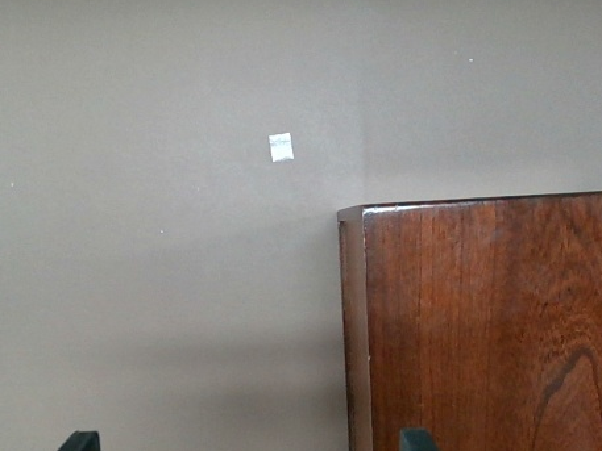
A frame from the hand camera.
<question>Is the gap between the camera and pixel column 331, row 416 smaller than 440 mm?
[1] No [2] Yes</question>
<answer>1</answer>
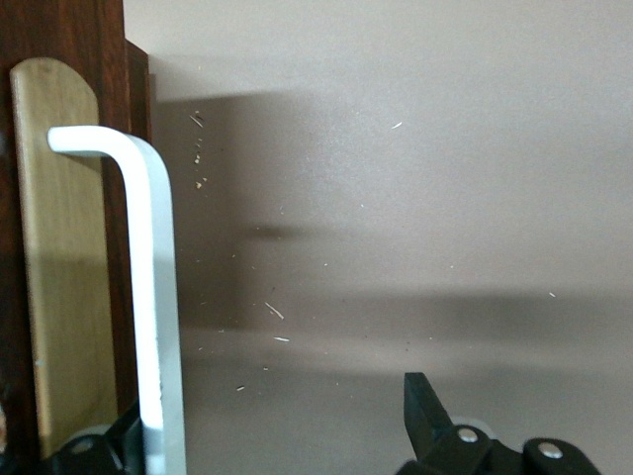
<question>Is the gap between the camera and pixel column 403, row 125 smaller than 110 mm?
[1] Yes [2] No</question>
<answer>2</answer>
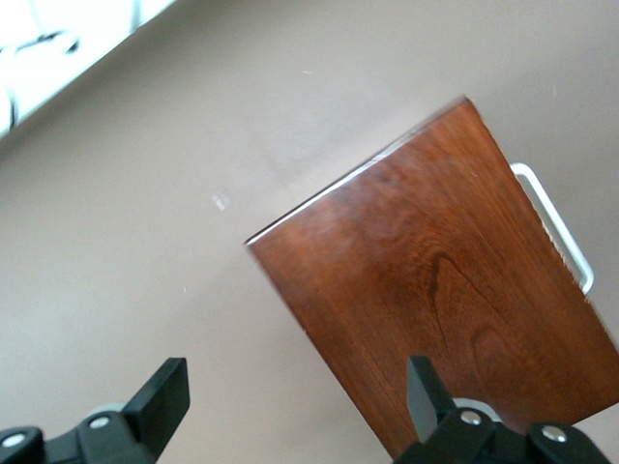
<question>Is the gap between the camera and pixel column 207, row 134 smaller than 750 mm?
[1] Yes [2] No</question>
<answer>1</answer>
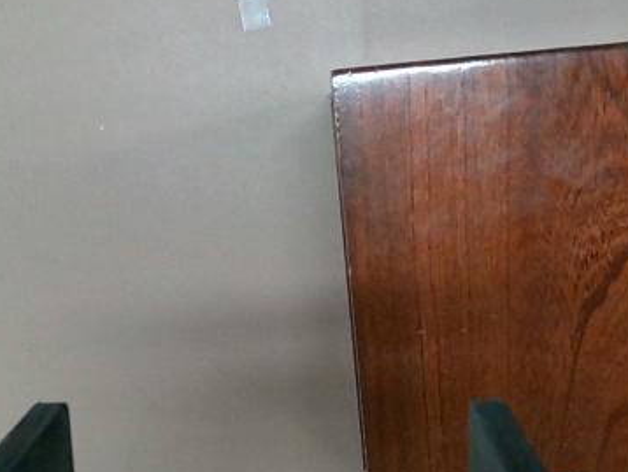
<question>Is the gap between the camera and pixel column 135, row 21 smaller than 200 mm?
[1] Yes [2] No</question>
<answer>2</answer>
